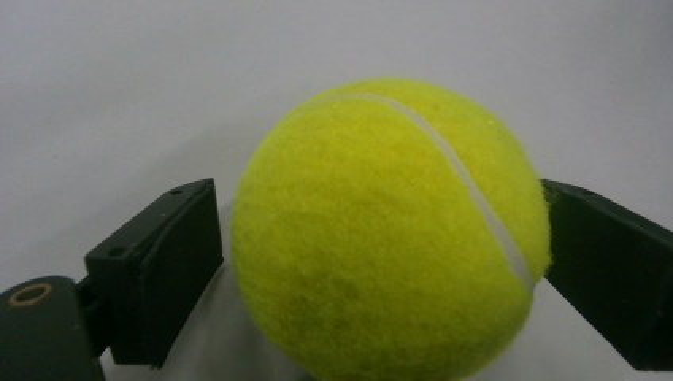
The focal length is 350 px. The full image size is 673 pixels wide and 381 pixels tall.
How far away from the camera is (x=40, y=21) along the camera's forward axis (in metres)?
0.12

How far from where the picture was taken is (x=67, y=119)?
4.20 inches

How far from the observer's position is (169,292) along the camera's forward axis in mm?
67

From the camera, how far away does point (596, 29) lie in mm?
180

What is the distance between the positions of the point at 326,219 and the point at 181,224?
1.42 inches

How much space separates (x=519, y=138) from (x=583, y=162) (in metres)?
0.03

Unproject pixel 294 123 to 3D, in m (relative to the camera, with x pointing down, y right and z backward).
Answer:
(-0.013, -0.008, -0.065)

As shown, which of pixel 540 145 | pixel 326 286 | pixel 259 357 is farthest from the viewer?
pixel 540 145

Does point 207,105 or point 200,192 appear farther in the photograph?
point 207,105

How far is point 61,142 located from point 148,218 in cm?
6.2

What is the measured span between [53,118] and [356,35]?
11.1 cm

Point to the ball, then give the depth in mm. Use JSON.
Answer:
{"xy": [389, 238], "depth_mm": 50}

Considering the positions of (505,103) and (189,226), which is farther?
(505,103)

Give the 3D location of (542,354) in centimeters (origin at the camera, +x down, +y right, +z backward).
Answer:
(5.4, 6.8, -11.3)

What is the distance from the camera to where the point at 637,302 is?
63mm

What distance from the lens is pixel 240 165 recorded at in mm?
114

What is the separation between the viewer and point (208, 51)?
0.411ft

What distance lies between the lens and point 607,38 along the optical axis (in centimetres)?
17.9
